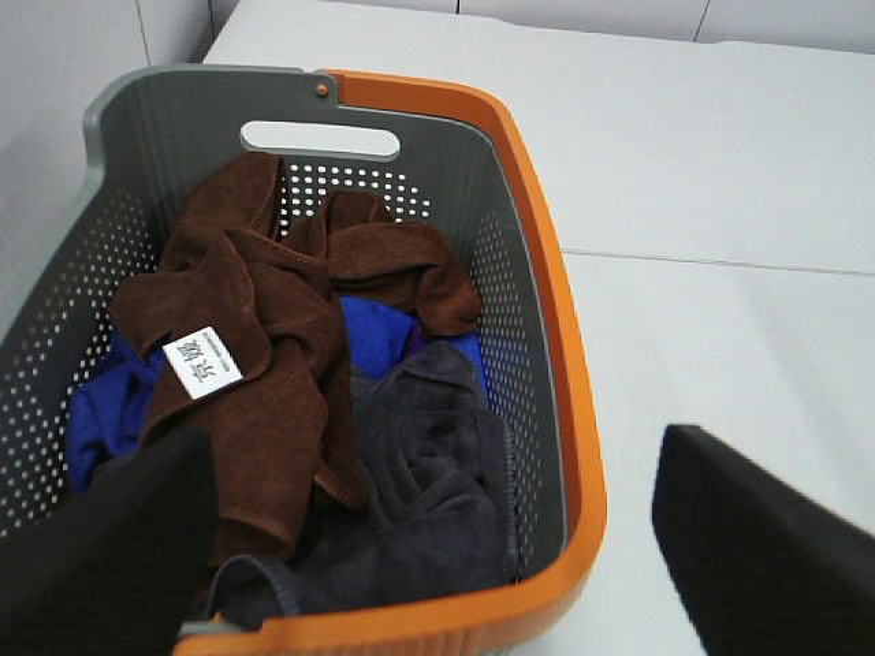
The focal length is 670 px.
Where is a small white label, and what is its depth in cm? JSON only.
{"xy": [205, 368], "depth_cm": 34.7}
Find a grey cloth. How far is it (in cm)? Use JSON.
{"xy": [432, 536], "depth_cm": 31.5}
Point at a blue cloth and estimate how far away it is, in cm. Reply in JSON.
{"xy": [111, 403], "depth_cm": 38.1}
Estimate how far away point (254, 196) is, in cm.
49.0
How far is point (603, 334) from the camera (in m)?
0.588
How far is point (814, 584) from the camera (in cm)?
7.7
